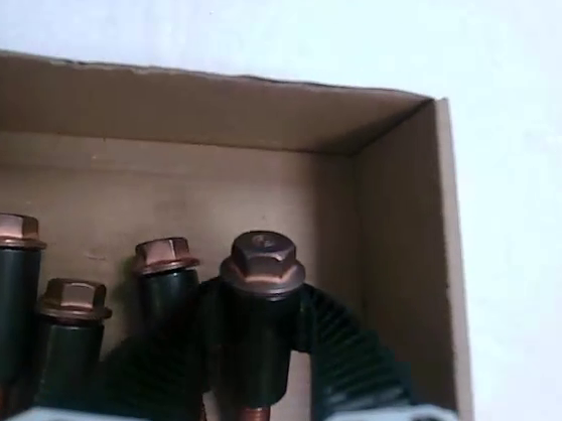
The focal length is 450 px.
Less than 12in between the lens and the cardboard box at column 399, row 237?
yep
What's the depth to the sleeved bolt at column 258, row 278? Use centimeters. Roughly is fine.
about 11cm
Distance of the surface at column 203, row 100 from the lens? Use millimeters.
about 118mm
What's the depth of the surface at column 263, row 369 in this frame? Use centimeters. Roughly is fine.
about 12cm
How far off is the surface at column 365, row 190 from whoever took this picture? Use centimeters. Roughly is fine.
about 15cm
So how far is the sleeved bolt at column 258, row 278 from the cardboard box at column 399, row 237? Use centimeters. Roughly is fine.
about 4cm
